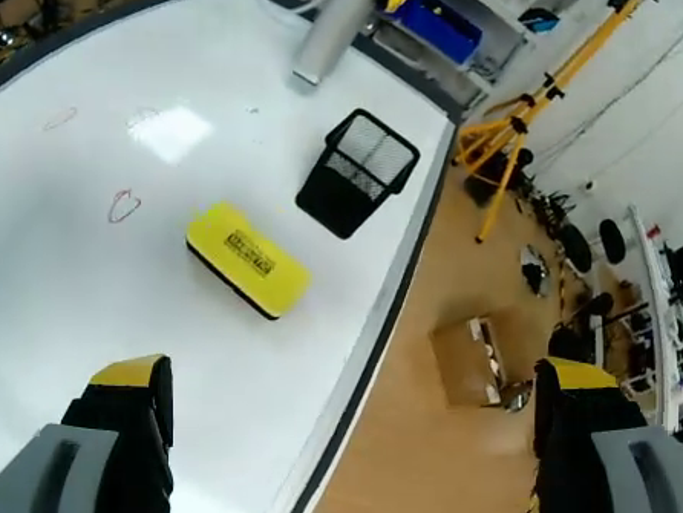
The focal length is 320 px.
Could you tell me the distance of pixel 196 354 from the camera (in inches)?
9.25

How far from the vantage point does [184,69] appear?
34.8cm

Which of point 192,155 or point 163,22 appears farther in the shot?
point 163,22

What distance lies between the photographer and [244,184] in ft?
1.048

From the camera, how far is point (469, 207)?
5.878ft

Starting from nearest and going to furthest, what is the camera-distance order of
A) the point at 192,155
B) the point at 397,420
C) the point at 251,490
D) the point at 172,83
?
the point at 251,490 → the point at 192,155 → the point at 172,83 → the point at 397,420

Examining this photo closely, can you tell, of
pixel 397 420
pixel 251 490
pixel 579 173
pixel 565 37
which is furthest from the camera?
pixel 579 173

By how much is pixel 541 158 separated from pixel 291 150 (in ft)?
8.138

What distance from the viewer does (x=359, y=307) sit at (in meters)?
0.317

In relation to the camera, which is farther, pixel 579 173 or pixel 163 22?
pixel 579 173

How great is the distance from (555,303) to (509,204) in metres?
0.777

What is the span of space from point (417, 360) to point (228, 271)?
112.5 centimetres

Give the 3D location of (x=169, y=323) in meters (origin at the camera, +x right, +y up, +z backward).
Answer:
(-0.141, -0.058, -0.234)

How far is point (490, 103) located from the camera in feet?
6.358

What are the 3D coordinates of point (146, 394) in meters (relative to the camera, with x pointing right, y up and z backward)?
(-0.051, -0.038, -0.069)

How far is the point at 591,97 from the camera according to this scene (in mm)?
1564

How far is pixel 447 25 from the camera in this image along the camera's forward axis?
128.5 cm

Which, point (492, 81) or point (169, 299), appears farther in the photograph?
point (492, 81)

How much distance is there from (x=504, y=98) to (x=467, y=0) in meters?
0.751

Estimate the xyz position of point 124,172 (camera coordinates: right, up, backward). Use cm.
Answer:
(-21.9, 7.8, -26.3)

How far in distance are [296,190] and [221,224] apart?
0.109 meters

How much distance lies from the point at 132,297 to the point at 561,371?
11.12 inches

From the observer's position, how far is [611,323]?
209.2 centimetres
